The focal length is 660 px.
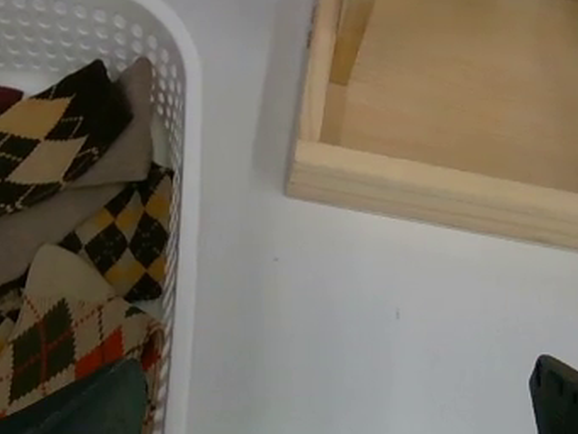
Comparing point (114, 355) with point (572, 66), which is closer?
point (114, 355)

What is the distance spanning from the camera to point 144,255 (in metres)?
0.40

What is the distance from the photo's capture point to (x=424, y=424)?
15.50 inches

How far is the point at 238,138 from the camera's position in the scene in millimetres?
463

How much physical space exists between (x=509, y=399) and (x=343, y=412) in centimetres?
10.9

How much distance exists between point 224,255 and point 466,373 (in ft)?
0.57

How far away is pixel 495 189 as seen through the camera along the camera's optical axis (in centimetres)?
41.0

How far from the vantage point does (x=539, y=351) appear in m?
0.42

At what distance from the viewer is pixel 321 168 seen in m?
0.41

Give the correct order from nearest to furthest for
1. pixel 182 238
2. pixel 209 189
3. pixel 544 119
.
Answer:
pixel 182 238, pixel 209 189, pixel 544 119

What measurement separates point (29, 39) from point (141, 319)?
7.68 inches

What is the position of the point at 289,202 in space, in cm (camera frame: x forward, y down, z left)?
(44.7, -0.9, 0.0)

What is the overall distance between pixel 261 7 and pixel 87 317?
26.9cm

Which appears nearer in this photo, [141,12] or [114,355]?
[114,355]

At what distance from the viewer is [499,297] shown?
1.424ft

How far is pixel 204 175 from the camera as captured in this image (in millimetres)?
449

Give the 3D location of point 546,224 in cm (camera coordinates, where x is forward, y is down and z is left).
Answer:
(42.7, 0.5, -16.9)

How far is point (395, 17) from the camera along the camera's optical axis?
51.6cm

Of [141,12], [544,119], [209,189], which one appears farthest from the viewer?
[544,119]

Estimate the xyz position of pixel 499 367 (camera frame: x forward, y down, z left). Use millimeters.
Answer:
(414, 97, -136)

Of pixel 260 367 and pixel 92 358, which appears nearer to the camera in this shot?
pixel 92 358

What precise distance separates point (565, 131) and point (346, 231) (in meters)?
0.19

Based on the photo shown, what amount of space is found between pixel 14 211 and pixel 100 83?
0.10m
